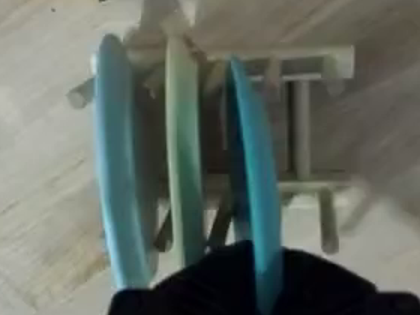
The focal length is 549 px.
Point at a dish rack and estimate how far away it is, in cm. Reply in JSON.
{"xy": [303, 108], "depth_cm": 27.5}
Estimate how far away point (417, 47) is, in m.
0.267
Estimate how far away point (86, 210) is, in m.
0.316
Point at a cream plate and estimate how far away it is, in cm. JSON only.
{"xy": [180, 137], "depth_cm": 19.9}
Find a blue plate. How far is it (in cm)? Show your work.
Position in the image: (119, 168)
Endpoints: (96, 164), (135, 160)
Span in the image = √((135 − 96)² + (164 − 160)²) = 39 px
Actual span ≈ 1.4 cm
Depth = focal length × actual span / span in the image = 549 × 1.4 / 39 = 19.7 cm
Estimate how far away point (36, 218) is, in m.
0.319
